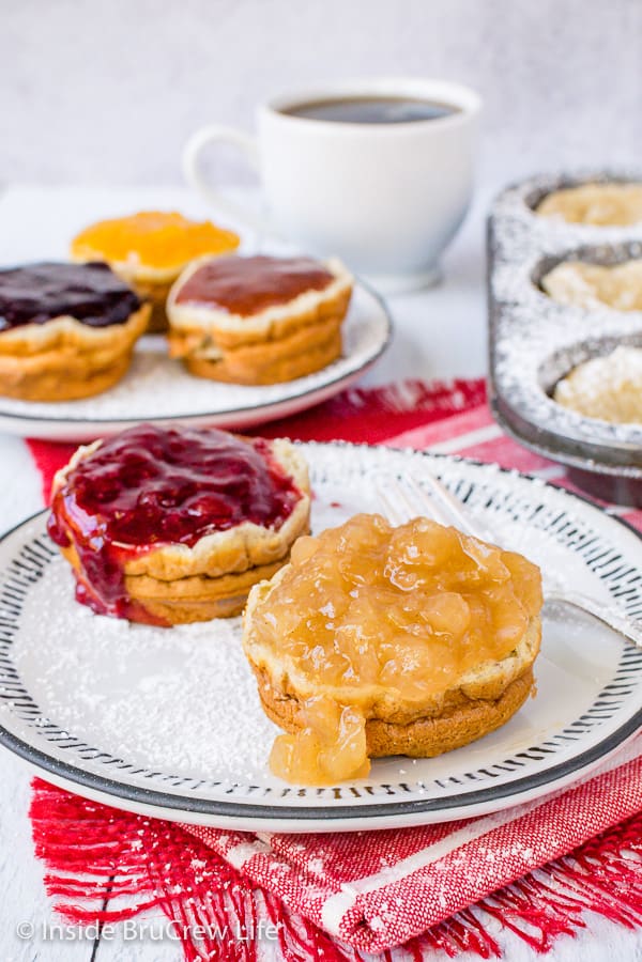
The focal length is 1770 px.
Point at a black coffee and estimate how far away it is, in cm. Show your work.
Location: (371, 110)
Endpoints: (281, 112), (457, 110)
Size in the image = √((457 - 281)² + (112 - 110)²) = 176 px
Physical size ≈ 8.0 cm
Distance from the camera = focal length × physical size / size in the image = 1770 × 8.0 / 176 = 80.5 cm
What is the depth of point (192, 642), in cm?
53.1
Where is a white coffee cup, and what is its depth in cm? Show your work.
Location: (358, 179)
Endpoints: (183, 166), (470, 187)
Size in the image = √((470 - 183)² + (187 - 166)²) = 288 px
Physical size ≈ 12.5 cm
Distance from the camera = focal length × physical size / size in the image = 1770 × 12.5 / 288 = 76.8 cm
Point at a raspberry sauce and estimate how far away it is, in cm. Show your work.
Location: (162, 501)
Endpoints: (59, 544), (271, 456)
Size in the image = √((271 - 59)² + (544 - 456)²) = 230 px
Physical size ≈ 7.0 cm
Distance from the camera = focal length × physical size / size in the image = 1770 × 7.0 / 230 = 53.9 cm
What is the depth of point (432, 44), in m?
1.02
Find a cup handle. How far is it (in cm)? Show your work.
Location: (204, 184)
Endpoints: (201, 127), (259, 232)
Size in the image = √((259 - 201)² + (232 - 127)²) = 120 px
Physical size ≈ 5.4 cm
Distance from the camera = focal length × physical size / size in the image = 1770 × 5.4 / 120 = 79.7 cm
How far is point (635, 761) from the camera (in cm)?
48.7
